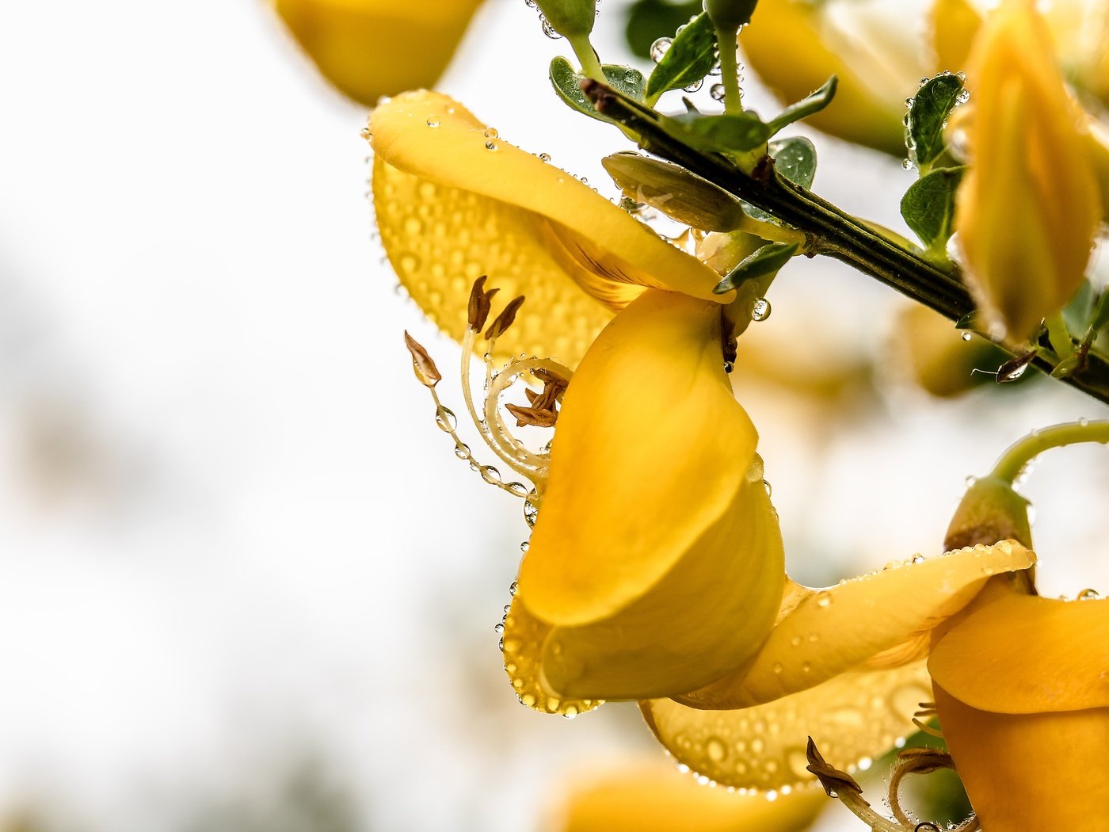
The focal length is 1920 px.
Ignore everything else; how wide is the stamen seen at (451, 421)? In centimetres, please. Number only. 0.1
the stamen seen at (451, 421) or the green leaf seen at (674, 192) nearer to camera green leaf
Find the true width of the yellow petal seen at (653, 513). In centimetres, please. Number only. 1.1
